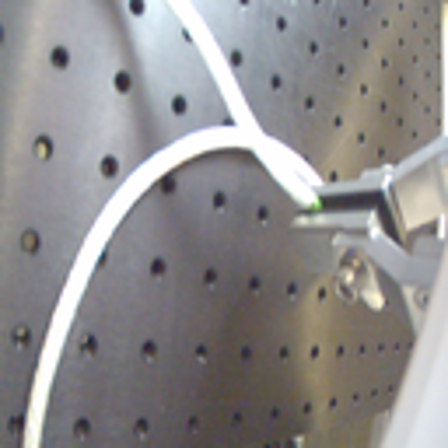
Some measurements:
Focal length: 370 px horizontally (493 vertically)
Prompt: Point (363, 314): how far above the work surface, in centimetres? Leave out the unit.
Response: 0.0

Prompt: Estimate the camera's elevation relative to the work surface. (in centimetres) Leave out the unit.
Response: 13.3

